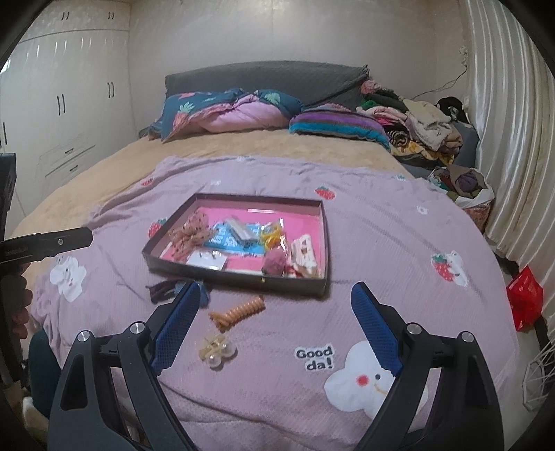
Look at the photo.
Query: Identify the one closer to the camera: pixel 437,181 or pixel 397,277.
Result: pixel 397,277
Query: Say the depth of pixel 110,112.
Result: roughly 174.1 centimeters
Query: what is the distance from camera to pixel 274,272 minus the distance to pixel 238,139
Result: roughly -81.1 centimeters
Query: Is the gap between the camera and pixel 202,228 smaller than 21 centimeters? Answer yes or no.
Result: no
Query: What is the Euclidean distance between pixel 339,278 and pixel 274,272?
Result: roughly 10.1 centimeters
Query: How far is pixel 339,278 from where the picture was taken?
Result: roughly 31.5 centimeters
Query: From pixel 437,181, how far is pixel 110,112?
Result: roughly 344.0 centimeters
